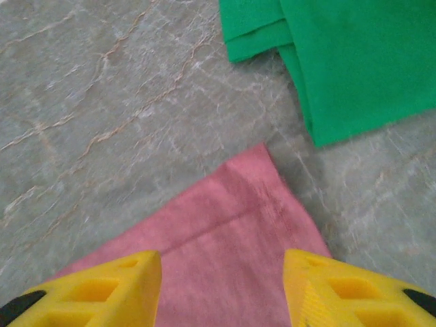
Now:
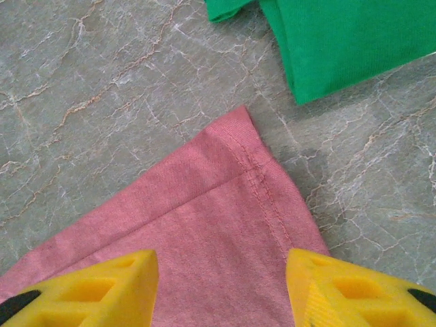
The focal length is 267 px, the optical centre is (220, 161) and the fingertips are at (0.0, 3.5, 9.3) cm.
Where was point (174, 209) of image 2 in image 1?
[195, 238]
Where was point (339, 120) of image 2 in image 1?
[352, 156]
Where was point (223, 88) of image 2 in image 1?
[242, 123]
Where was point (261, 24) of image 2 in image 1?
[278, 65]
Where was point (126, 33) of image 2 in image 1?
[149, 68]
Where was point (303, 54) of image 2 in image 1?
[321, 103]
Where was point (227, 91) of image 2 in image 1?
[245, 126]
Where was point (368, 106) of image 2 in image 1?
[379, 145]
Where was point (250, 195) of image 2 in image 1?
[268, 227]
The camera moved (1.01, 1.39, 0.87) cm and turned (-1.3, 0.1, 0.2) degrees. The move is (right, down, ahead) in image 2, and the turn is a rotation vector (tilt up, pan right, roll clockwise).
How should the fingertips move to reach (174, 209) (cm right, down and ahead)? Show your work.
Match in image 1: (195, 238)
Lens distortion: small
Without the rotation = (195, 238) rotated by (1.3, -0.1, -0.2) degrees = (195, 232)
Disparity in y = 232 - 209 = 23 px
Pixels from centre = 232 - 161 = 71 px
Depth = (focal length × move down - pixels from centre × move ahead) / disparity = (267 × 1.39 - 71 × 0.87) / 23 = (371.13 - 61.77) / 23 = 309.36 / 23 = 13.5 cm
Right of the camera = (x - centre x) × depth / focal length = (174 - 220) × 13.5 / 267 = -2.3 cm
Down from the camera = (y - centre y) × depth / focal length = (209 - 161) × 13.5 / 267 = 2.4 cm
Offset = (right, down, depth) - fingertips = (-2.3, 2.4, 13.5) - (0.0, 3.5, 9.3) = (-2.3, -1.1, 4.2) cm
Would the fingertips close on that exact spot? no
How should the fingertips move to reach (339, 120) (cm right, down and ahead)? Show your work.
Match in image 1: (352, 156)
Lens distortion: small
Without the rotation = (352, 156) rotated by (1.3, -0.1, -0.2) degrees = (351, 149)
Disparity in y = 149 - 120 = 29 px
Pixels from centre = 149 - 161 = -12 px
Depth = (focal length × move down - pixels from centre × move ahead) / disparity = (267 × 1.39 - (-12) × 0.87) / 29 = (371.13 - (-10.44)) / 29 = 381.57 / 29 = 13.2 cm
Right of the camera = (x - centre x) × depth / focal length = (339 - 220) × 13.2 / 267 = 5.9 cm
Down from the camera = (y - centre y) × depth / focal length = (120 - 161) × 13.2 / 267 = -2.0 cm
Offset = (right, down, depth) - fingertips = (5.9, -2.0, 13.2) - (0.0, 3.5, 9.3) = (5.9, -5.5, 3.9) cm
Would the fingertips close on that exact spot? no
